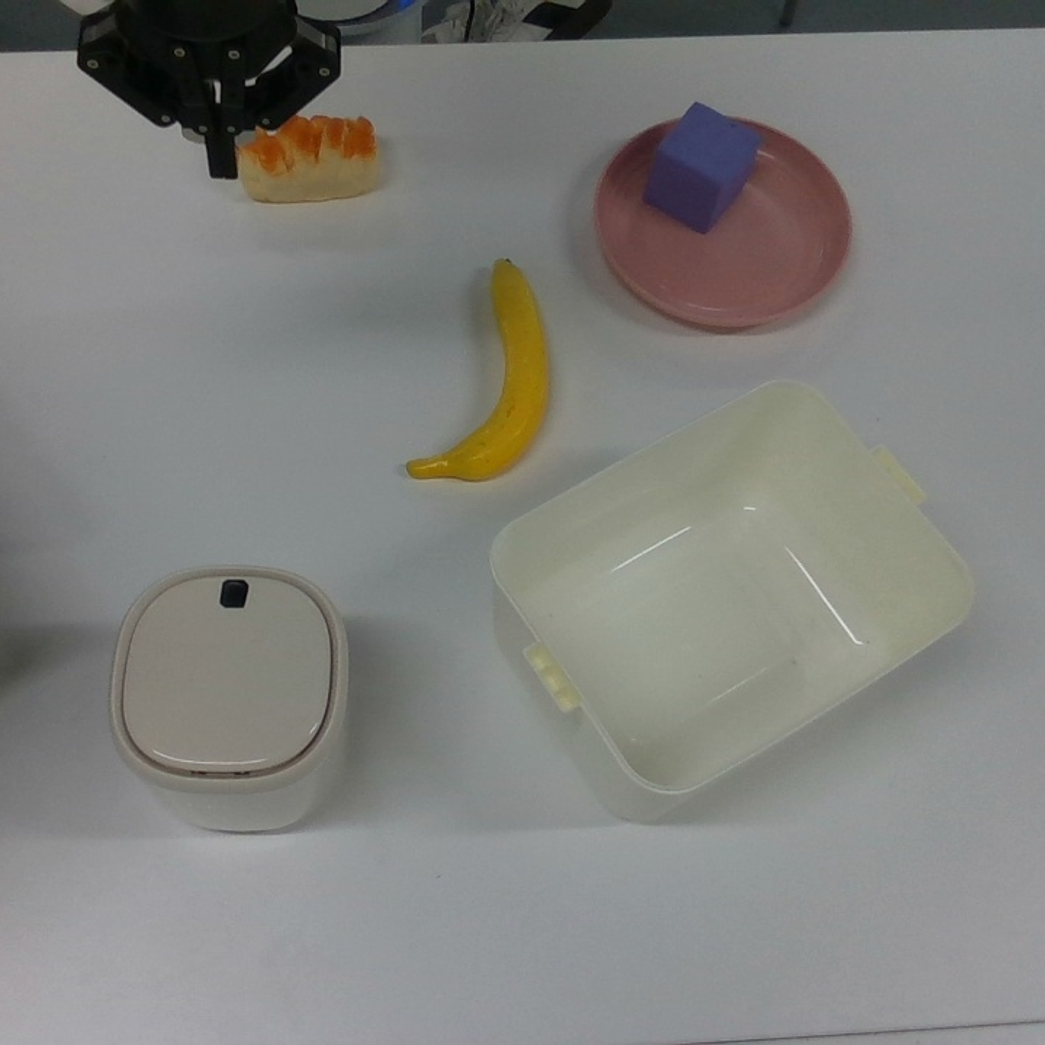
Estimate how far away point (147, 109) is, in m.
0.649
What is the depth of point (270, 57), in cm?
62.0
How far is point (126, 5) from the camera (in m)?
0.579
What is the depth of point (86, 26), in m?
0.621
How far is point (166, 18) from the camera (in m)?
0.564
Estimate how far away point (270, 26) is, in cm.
60.2
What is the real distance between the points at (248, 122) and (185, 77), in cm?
5.2
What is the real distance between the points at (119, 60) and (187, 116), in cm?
4.6
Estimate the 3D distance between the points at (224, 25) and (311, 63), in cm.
6.7
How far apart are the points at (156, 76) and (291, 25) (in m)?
0.090
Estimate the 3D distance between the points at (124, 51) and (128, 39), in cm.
1.5
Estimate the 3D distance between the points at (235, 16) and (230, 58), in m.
0.044
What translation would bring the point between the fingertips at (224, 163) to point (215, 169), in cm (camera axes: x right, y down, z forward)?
-0.3, 0.7, -1.3
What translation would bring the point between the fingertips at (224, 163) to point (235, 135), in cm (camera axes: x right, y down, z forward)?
1.1, -0.6, -3.0
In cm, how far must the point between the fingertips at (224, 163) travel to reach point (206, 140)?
3.4
